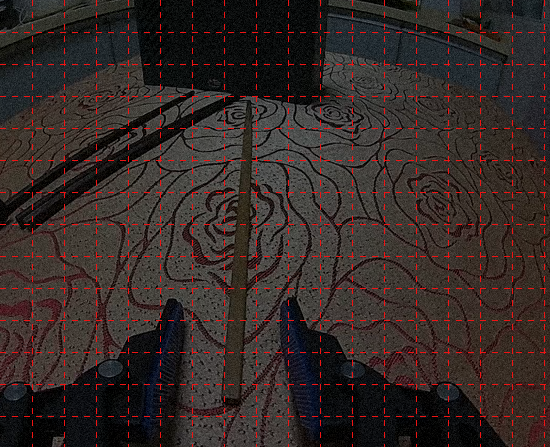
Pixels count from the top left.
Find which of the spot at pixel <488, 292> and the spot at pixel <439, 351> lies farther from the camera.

the spot at pixel <488, 292>

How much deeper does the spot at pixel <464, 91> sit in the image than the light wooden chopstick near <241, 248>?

309 mm

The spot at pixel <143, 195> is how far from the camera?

186 mm

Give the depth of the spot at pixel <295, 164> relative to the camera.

222 mm

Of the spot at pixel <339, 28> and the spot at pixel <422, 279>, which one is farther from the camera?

the spot at pixel <339, 28>

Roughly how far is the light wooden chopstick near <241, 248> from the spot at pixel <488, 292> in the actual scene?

138 mm

